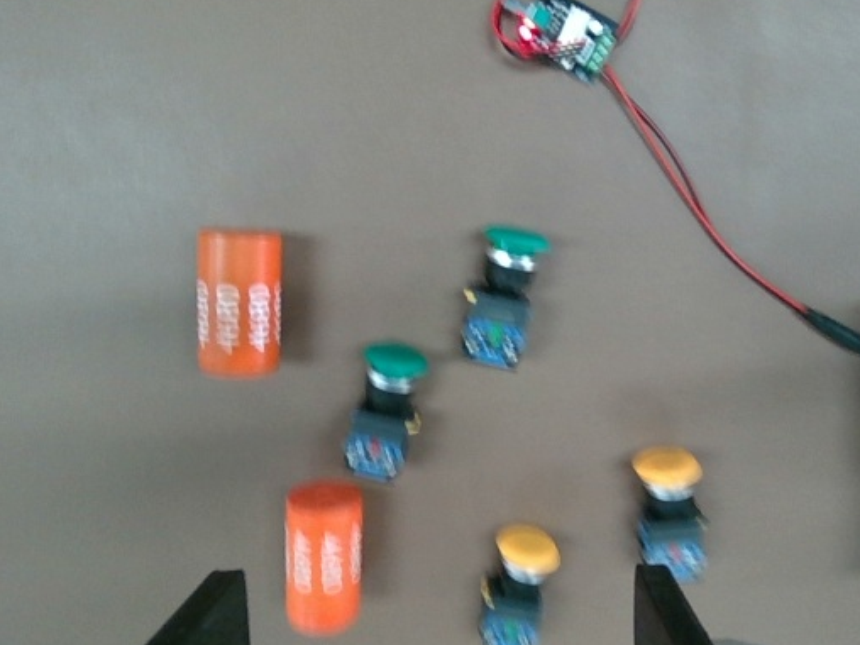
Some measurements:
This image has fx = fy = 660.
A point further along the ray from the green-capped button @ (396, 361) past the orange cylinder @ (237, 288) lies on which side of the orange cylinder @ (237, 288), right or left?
Left

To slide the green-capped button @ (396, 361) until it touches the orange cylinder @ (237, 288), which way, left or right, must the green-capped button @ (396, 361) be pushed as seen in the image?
Left

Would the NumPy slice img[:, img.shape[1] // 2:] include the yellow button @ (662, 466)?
Yes

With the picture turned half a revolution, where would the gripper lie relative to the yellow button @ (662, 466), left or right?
Right

